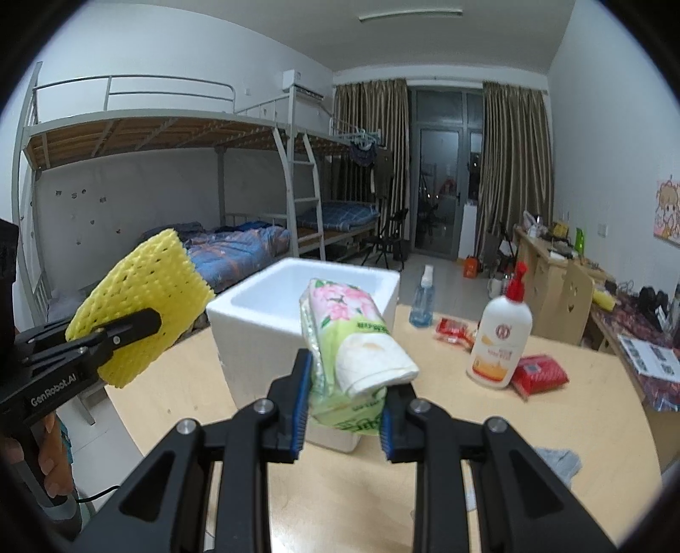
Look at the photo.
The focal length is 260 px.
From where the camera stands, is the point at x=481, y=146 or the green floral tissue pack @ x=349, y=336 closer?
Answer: green floral tissue pack @ x=349, y=336
